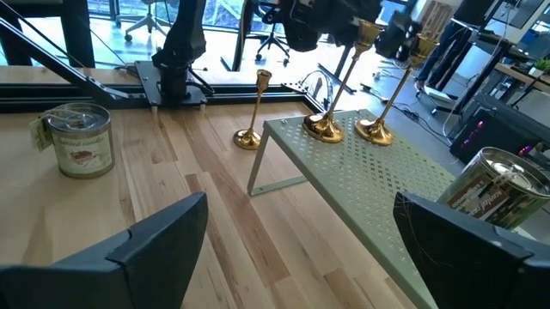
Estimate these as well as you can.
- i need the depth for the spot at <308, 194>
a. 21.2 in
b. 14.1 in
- a. 21.2 in
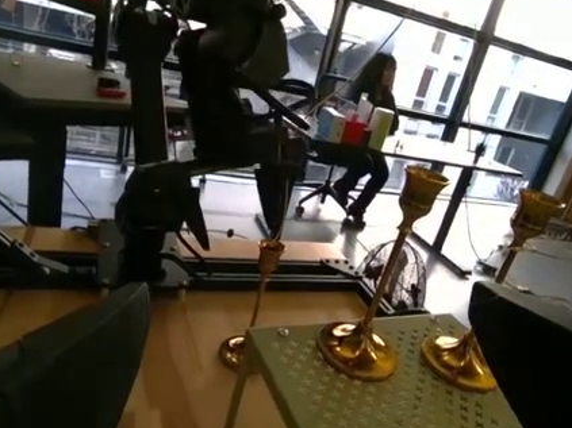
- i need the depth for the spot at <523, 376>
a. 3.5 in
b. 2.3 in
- a. 3.5 in
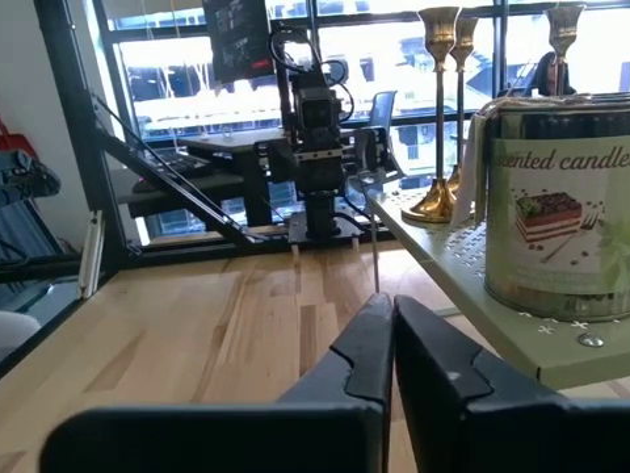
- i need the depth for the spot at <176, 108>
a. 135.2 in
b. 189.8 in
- a. 135.2 in
